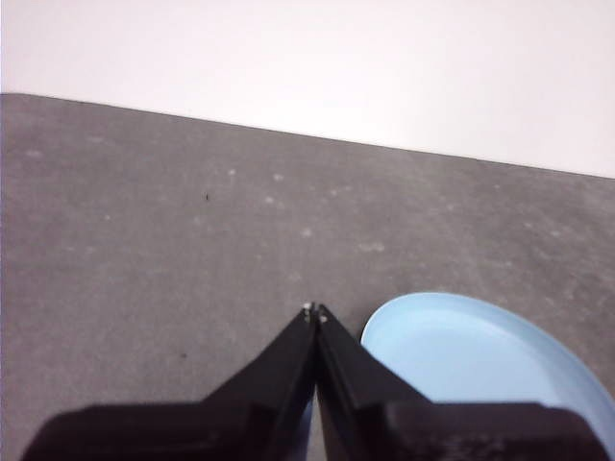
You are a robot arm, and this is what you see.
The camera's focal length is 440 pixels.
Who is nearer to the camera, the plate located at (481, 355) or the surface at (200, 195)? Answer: The plate located at (481, 355)
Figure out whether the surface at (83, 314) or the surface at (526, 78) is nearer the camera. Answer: The surface at (83, 314)
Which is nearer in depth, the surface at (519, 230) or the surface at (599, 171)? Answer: The surface at (519, 230)
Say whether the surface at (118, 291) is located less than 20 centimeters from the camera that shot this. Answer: No
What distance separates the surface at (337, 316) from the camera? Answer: 39.1 centimeters
